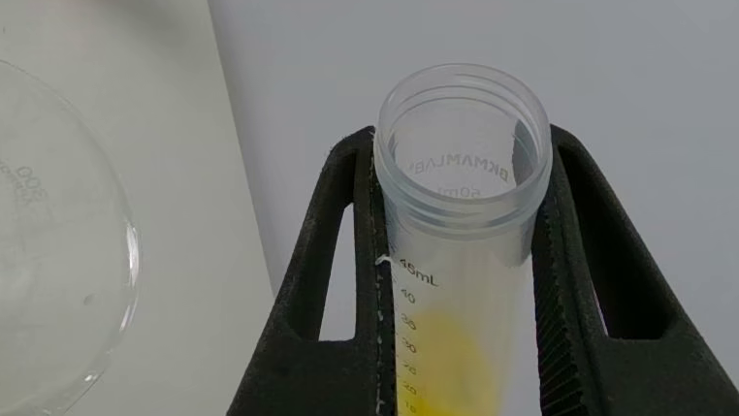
A string stretched from the point at (681, 65) to the tube @ (457, 254) would measure 29.9 centimetres.
The vector from the point at (220, 91) to the point at (214, 88) has a length of 0.7 centimetres.
The camera is separated from the point at (694, 350) by 7.8 centimetres.
A straight line from the point at (76, 43) to the point at (652, 144) would be 31.3 centimetres long.
The camera is separated from the tube @ (457, 254) by 10.9 centimetres.
From where the picture was taken, the point at (214, 88) is about 42.5 centimetres away.
Of the two, the point at (652, 144) and the point at (220, 91), the one nearest the camera is the point at (652, 144).
